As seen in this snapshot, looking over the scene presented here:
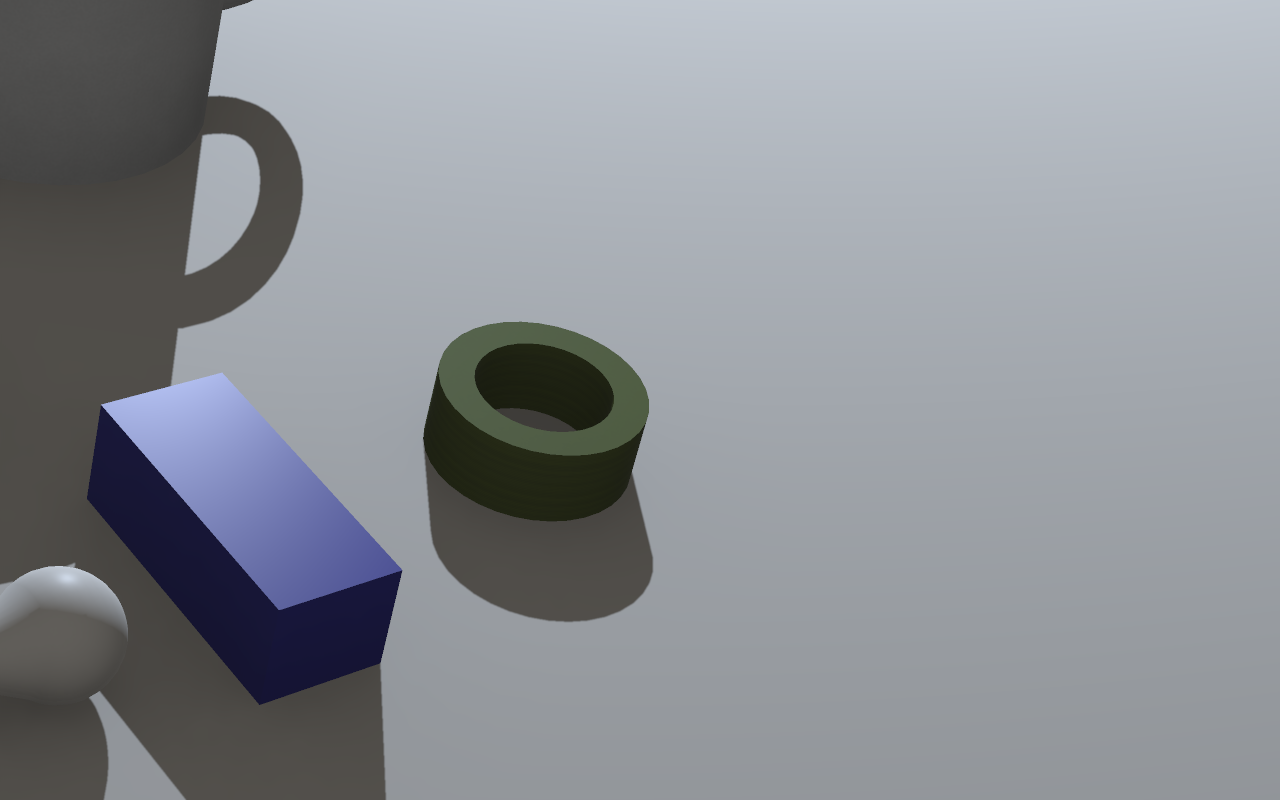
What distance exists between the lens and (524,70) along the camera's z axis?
2.678 feet

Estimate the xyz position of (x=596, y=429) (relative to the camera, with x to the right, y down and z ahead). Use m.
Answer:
(-0.010, 0.007, 0.663)

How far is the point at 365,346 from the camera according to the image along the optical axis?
70.0 centimetres

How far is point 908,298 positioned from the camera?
30.29 inches

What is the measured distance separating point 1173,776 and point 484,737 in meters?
0.15

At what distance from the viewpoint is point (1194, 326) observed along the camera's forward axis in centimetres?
79.0

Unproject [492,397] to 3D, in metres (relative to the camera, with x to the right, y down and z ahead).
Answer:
(-0.034, -0.001, 0.689)

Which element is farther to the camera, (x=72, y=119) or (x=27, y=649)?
(x=72, y=119)

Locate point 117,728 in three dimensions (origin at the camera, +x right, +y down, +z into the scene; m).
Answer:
(-0.102, 0.064, 0.584)

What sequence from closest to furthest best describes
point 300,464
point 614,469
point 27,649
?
point 27,649 → point 300,464 → point 614,469

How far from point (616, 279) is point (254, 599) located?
0.608 feet

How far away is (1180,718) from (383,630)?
0.18 metres

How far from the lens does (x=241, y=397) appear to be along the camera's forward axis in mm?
633

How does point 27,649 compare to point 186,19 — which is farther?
point 186,19

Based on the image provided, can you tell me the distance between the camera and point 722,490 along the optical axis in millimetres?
688

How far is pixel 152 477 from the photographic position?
61.0 cm

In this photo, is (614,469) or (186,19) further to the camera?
(186,19)

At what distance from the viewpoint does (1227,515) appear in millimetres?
725

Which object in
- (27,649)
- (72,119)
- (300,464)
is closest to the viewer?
(27,649)

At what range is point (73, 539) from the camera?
0.62 m

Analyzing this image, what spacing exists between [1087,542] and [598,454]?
125 mm

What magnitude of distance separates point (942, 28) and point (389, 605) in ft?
1.16

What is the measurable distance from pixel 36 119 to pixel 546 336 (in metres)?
0.14
